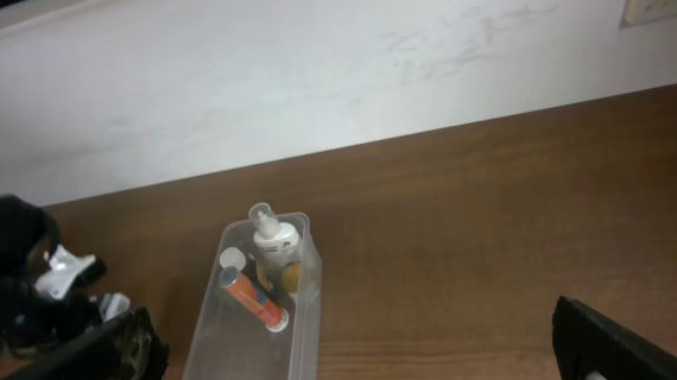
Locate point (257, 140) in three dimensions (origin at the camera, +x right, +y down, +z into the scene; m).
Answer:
(-0.159, -0.097, 0.754)

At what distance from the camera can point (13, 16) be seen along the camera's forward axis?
583 millimetres

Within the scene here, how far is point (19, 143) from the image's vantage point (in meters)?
0.773

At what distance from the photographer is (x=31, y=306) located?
1.360 feet

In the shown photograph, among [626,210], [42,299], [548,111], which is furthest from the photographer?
[548,111]

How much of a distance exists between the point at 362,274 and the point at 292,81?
33.9 cm

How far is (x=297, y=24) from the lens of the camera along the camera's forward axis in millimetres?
576

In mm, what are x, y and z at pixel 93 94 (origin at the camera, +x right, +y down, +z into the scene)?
(-437, -170, 678)

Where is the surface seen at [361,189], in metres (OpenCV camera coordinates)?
(0.041, -0.001, 0.675)

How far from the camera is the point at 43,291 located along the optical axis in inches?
17.27

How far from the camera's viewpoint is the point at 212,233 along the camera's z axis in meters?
0.705

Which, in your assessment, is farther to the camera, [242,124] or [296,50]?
[242,124]

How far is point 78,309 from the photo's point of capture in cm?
45.0

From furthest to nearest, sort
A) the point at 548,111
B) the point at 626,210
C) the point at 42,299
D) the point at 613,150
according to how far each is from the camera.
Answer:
the point at 548,111
the point at 613,150
the point at 626,210
the point at 42,299

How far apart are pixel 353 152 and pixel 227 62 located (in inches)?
10.91

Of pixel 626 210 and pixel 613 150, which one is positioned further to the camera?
pixel 613 150

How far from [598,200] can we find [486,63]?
0.868ft

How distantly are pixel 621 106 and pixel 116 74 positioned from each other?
85.1 cm

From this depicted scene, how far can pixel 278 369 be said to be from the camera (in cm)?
50.7

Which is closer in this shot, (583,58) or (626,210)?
(626,210)

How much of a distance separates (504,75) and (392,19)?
21.5cm

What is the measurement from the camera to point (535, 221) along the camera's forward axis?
0.546m

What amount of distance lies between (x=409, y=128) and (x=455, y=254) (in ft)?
0.901
